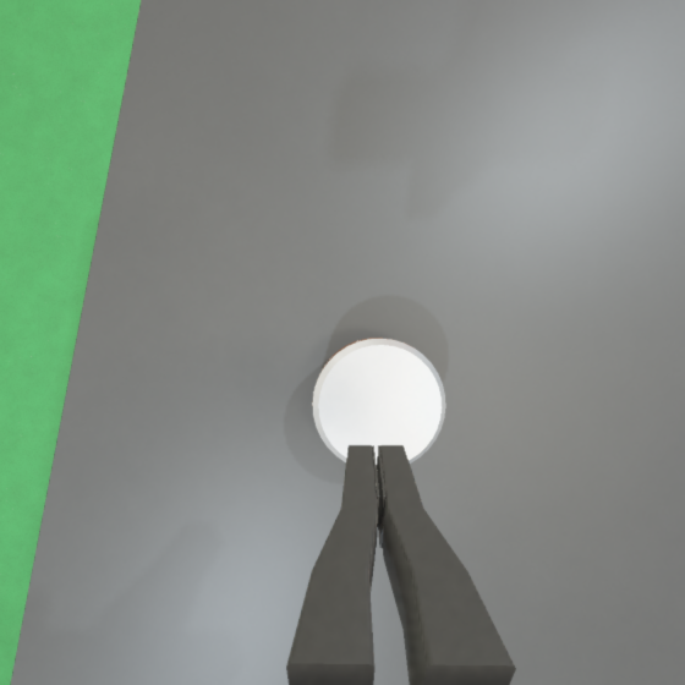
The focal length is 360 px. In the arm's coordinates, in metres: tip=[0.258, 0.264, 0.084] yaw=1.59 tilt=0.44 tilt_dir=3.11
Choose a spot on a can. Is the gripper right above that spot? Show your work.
Can: at (378, 398)
Where the gripper would land: (357, 409)
Error right in the picture ≈ 0.014 m
Error up in the picture ≈ 0.007 m
Picture right, in the arm's axes = (cos(yaw), sin(yaw)) = (cos(1.59), sin(1.59)) = (-0.019, 1.000)
Picture up, in the arm's axes = (-sin(yaw), cos(yaw)) = (-1.000, -0.019)
Move = error right · picture right + error up · picture up = 0.014 · (-0.019, 1.000) + 0.007 · (-1.000, -0.019) = (-0.007, 0.014) m
New position = tip + move = (0.258, 0.264) + (-0.007, 0.014) = (0.251, 0.278) m
Length of the move = √((-0.007)² + 0.014²) = 0.016 m
Lined up (within 0.02 m)? 0.016 < 0.02, so yes
